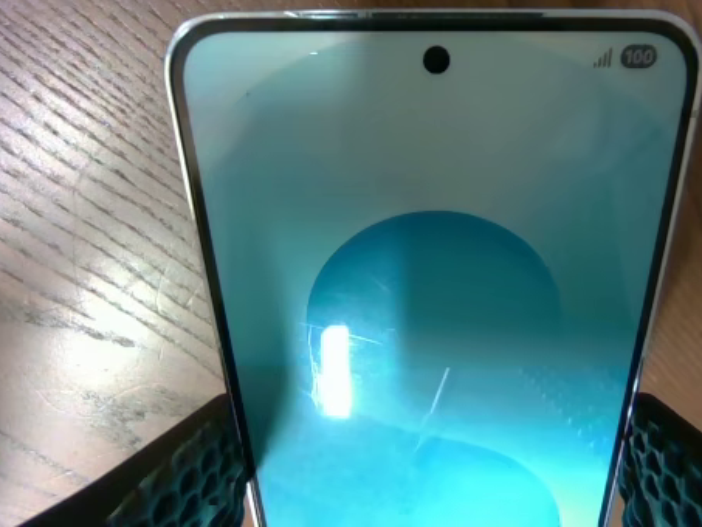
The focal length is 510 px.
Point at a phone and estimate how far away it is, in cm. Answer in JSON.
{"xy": [436, 154], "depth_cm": 6.8}
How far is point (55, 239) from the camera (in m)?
0.165
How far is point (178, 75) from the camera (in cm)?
6.4
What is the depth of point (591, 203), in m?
0.071
